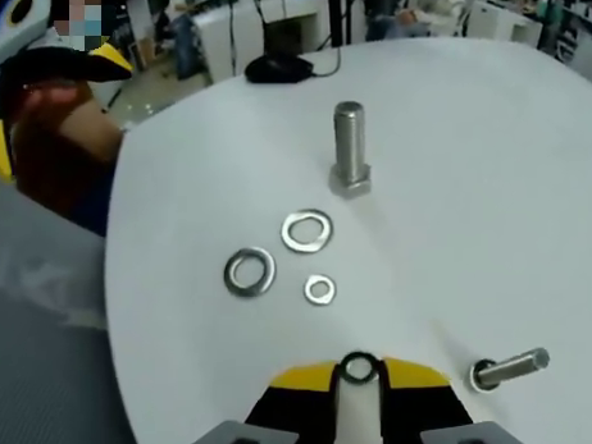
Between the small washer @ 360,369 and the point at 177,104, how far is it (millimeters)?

Roughly 457 mm in a straight line.

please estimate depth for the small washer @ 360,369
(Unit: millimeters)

125 mm or so.

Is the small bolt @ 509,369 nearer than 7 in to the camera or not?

yes

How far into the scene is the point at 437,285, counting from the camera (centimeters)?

Maybe 14.4 cm.

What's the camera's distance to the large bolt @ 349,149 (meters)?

The depth is 0.173 m.

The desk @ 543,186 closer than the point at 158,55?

yes

